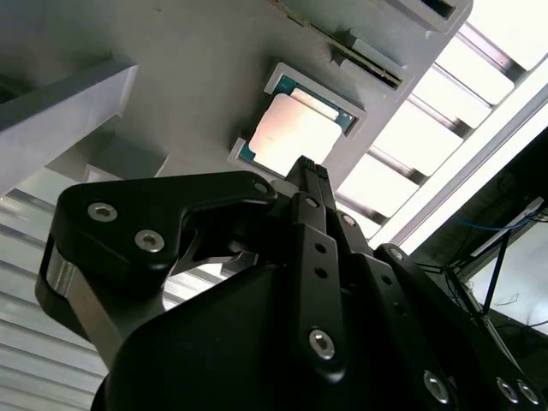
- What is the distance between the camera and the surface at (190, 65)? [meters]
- In camera coordinates, the surface at (190, 65) has a depth of 0.186 meters.
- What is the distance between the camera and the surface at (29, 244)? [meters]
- In camera coordinates, the surface at (29, 244) has a depth of 0.267 meters.
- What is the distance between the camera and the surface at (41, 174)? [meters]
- In camera coordinates, the surface at (41, 174) has a depth of 0.231 meters.
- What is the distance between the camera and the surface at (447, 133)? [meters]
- In camera coordinates, the surface at (447, 133) has a depth of 0.212 meters.
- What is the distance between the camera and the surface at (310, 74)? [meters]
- In camera coordinates, the surface at (310, 74) has a depth of 0.187 meters.
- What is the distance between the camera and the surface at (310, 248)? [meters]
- In camera coordinates, the surface at (310, 248) has a depth of 0.093 meters.
